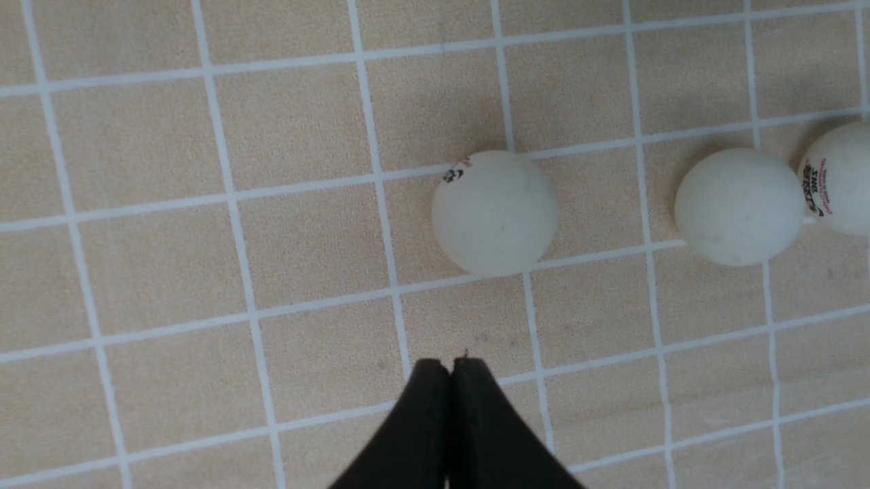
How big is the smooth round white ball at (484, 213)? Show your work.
True size ≈ 3.8 cm
Edge pixels: (432, 213), (558, 213)
Size in the image = 558 - 432 = 126 px
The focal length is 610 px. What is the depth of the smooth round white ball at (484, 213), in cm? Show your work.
Distance = focal length × true size / size in the image = 610 × 3.8 / 126 = 18.4 cm
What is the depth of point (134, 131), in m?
0.188
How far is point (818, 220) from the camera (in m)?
0.237
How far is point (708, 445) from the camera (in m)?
0.238
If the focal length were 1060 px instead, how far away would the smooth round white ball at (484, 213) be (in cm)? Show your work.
Distance = focal length × true size / size in the image = 1060 × 3.8 / 126 = 32.0 cm
